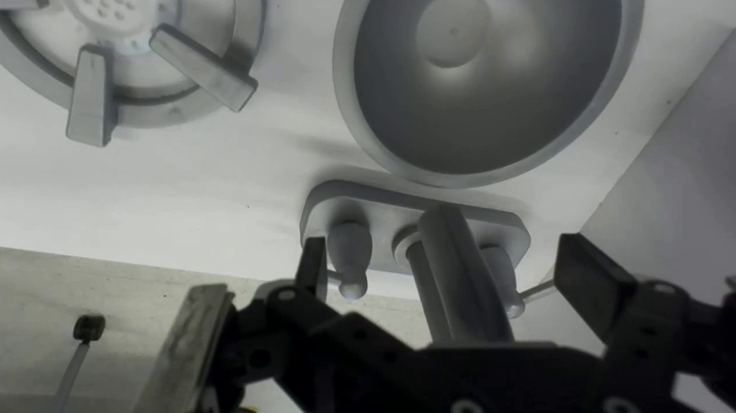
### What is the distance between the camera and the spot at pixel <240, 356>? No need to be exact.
106 millimetres

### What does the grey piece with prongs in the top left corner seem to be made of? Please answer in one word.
Plastic

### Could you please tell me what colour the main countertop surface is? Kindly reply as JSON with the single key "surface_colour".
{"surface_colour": "white"}

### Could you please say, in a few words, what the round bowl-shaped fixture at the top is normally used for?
Holding and draining water

